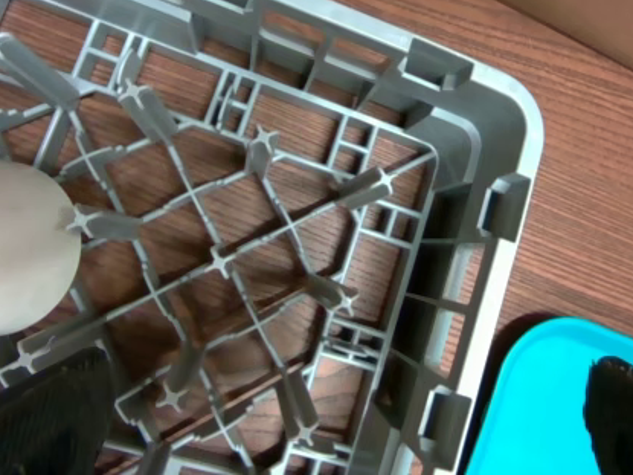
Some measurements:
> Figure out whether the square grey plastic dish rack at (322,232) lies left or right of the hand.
left
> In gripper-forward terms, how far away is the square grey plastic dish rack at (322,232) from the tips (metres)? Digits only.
0.180
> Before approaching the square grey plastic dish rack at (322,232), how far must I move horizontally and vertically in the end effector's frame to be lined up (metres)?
left: 0.017, down: 0.071
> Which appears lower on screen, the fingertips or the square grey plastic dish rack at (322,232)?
the fingertips
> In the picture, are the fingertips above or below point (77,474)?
above
